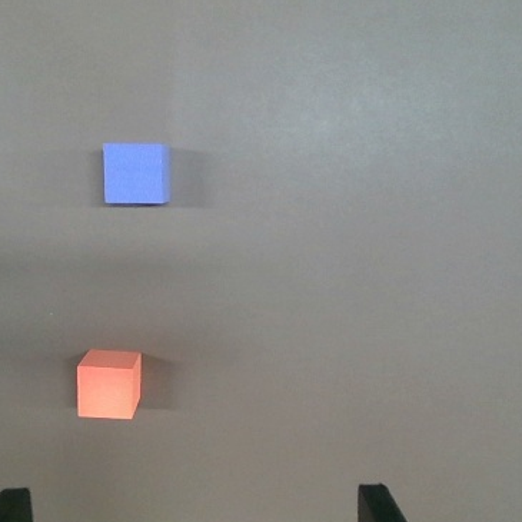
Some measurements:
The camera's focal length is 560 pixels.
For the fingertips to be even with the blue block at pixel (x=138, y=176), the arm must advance 417 millimeters.
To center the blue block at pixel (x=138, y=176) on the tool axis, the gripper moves 81 millimeters left and 132 millimeters up.
